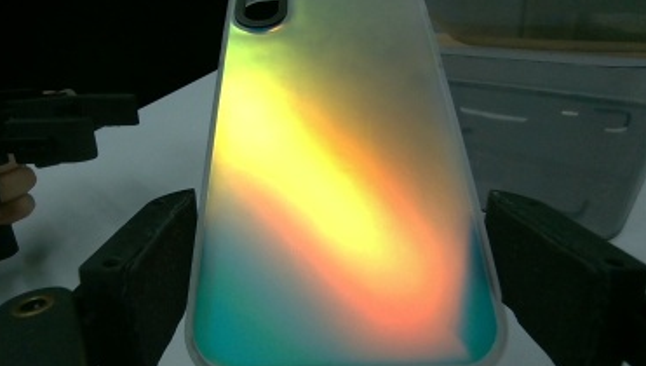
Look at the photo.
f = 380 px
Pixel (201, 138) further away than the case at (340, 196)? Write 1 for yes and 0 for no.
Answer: 1
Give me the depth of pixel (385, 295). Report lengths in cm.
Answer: Looks like 8.0 cm.
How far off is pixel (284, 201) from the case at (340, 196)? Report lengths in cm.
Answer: Best guess: 1.3 cm.
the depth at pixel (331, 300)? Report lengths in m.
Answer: About 0.080 m.
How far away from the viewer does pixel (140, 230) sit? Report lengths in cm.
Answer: That's 7.4 cm.
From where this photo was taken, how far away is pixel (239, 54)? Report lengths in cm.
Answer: The depth is 12.8 cm.
